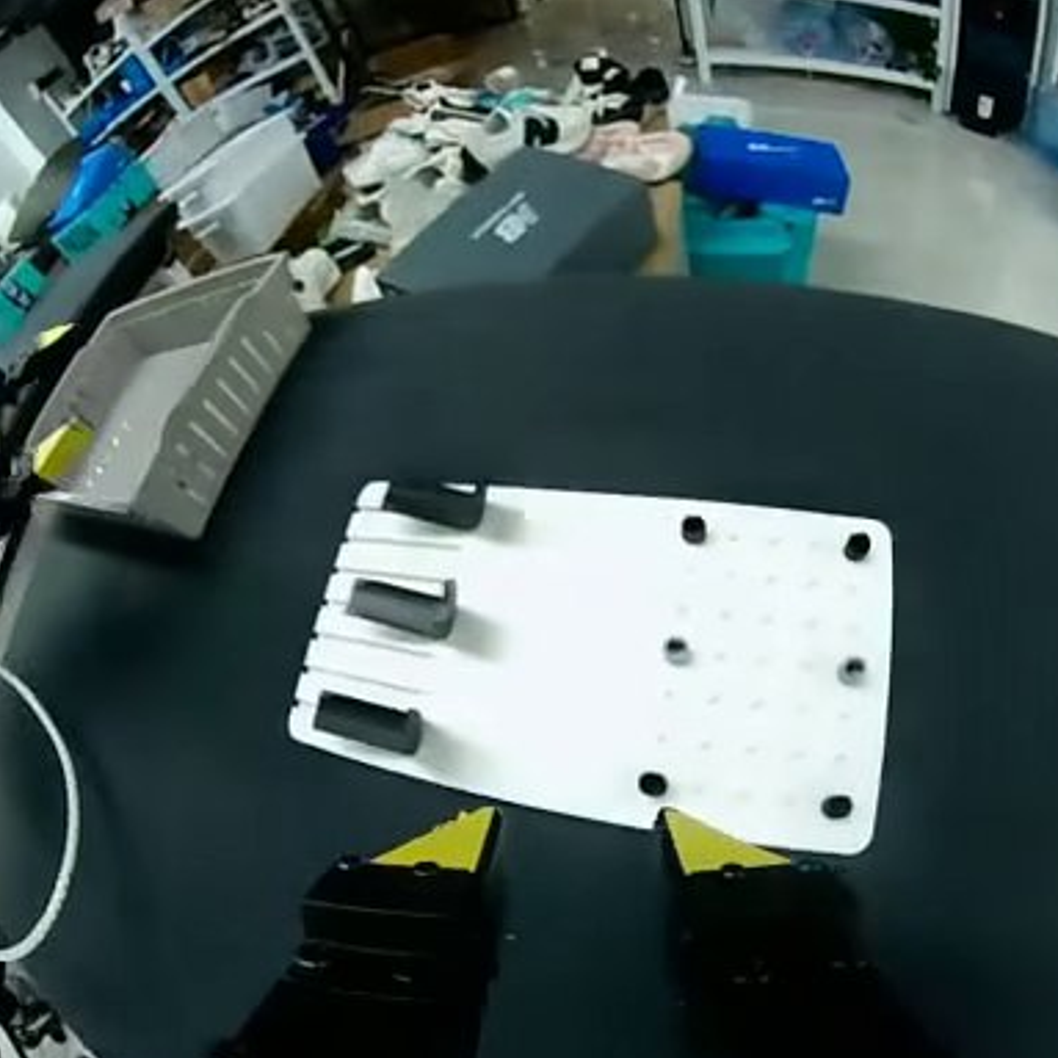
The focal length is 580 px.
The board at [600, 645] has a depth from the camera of 27.1 cm.
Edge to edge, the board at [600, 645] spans 15.8 cm.
